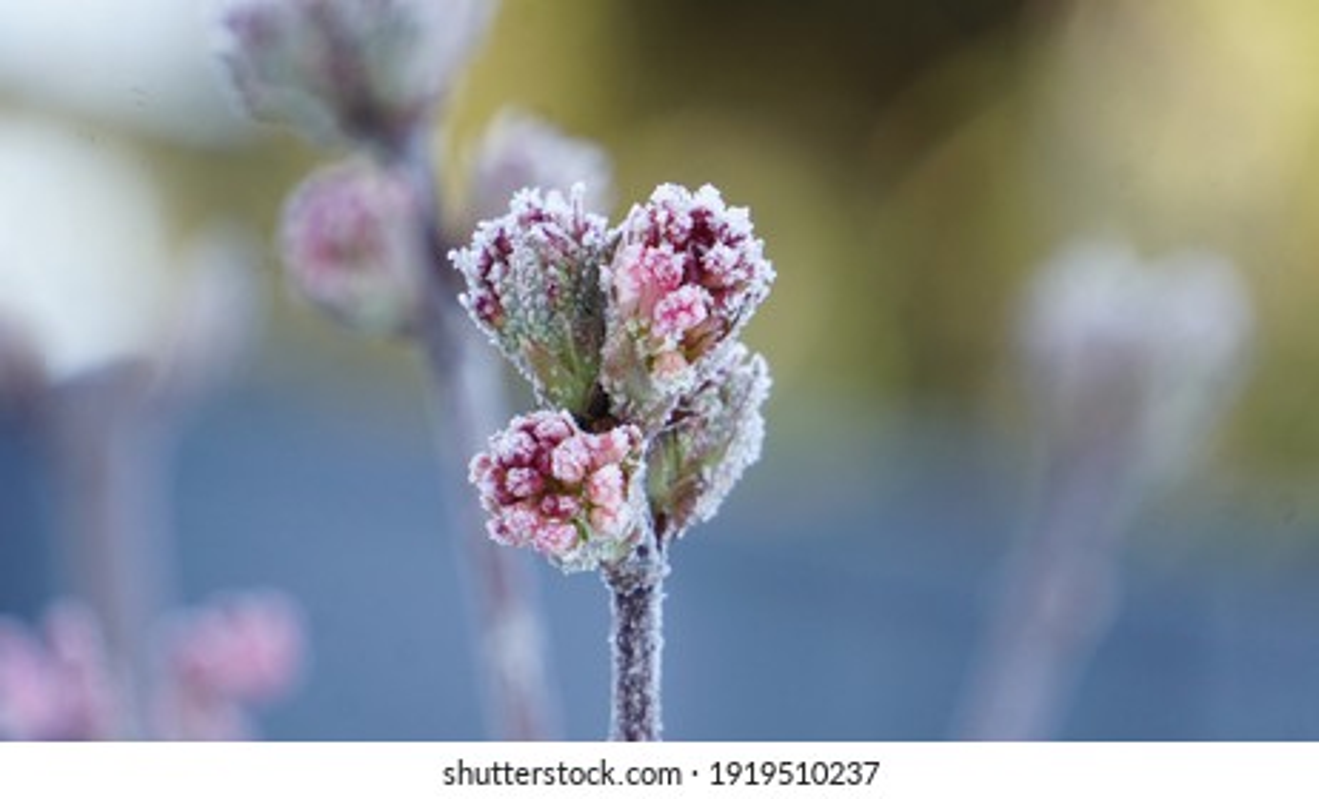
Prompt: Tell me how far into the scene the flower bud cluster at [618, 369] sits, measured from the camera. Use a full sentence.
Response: The distance between the lens and the flower bud cluster at [618, 369] is 16.8cm.

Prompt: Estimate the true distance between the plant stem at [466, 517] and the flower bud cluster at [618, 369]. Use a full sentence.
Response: A straight line from the plant stem at [466, 517] to the flower bud cluster at [618, 369] would be 5.3cm long.

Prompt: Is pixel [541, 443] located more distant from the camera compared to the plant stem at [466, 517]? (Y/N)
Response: N

